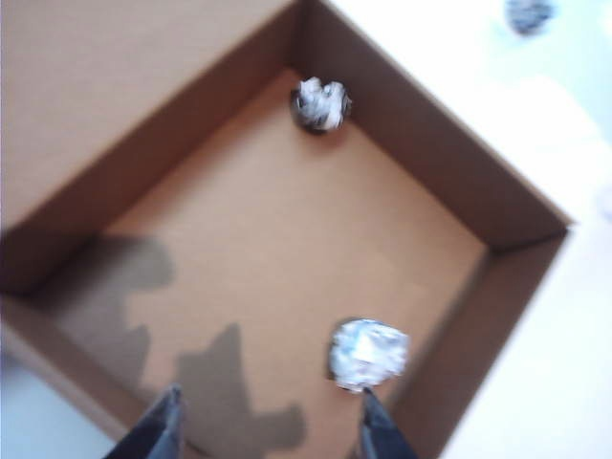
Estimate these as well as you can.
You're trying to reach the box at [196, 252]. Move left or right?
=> left
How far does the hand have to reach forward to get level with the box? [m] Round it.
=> 0.14 meters
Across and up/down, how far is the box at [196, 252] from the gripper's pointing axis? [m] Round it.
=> left: 0.06 meters, down: 0.05 meters
